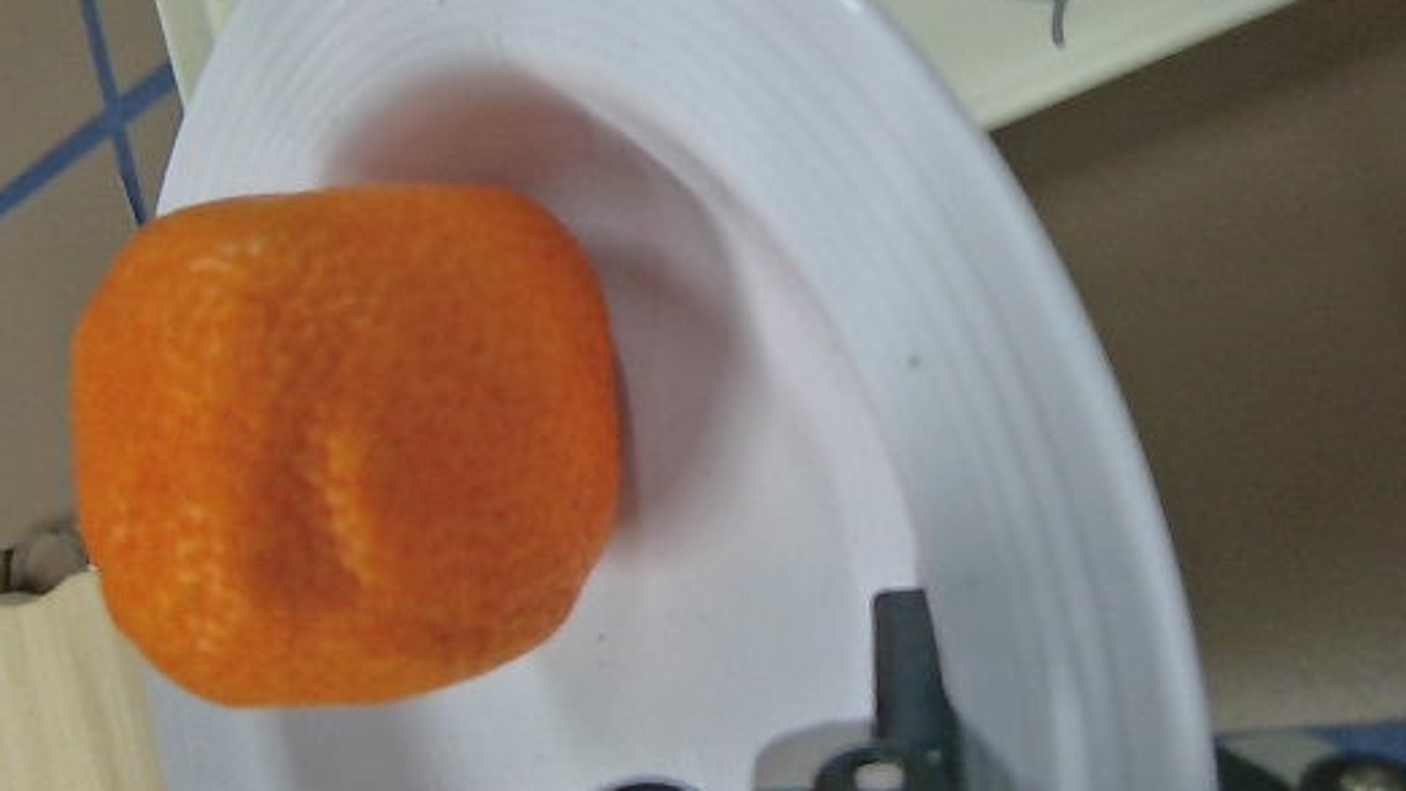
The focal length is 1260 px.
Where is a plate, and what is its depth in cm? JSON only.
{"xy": [543, 9], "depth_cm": 15.8}
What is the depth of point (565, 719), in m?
0.202
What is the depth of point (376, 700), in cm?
16.4
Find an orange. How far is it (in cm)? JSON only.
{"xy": [346, 406], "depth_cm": 15.6}
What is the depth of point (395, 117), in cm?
18.8
